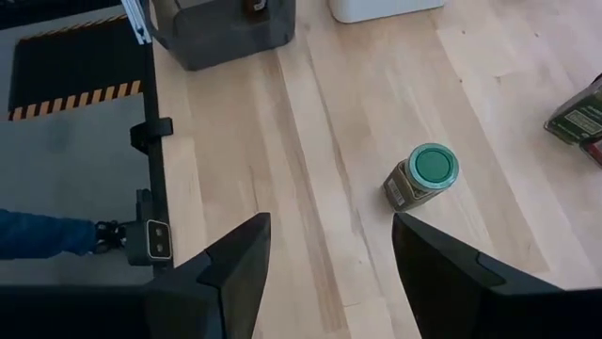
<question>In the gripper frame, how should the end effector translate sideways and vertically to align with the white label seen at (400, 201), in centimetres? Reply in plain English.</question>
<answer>The in-plane displacement from the gripper axis to the white label seen at (400, 201) amounts to 9.6 centimetres right and 9.1 centimetres down.</answer>
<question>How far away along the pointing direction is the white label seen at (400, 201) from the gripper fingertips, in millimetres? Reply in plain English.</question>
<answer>The forward distance from the fingertips along the gripper's pointing direction to the white label seen at (400, 201) is 203 millimetres.</answer>
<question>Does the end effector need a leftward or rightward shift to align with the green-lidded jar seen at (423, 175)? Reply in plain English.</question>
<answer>Horizontally, the green-lidded jar seen at (423, 175) is offset from the gripper to the right.</answer>
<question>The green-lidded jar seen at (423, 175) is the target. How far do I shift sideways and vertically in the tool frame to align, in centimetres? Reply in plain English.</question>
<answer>In the end effector's frame, pointing the fingers straight at the green-lidded jar seen at (423, 175) calls for a shift of 9.8 centimetres right and 4.4 centimetres down.</answer>
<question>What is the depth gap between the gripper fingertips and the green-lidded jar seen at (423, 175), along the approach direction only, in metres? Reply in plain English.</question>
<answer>To be level with the green-lidded jar seen at (423, 175), the gripper must still advance 0.157 metres.</answer>
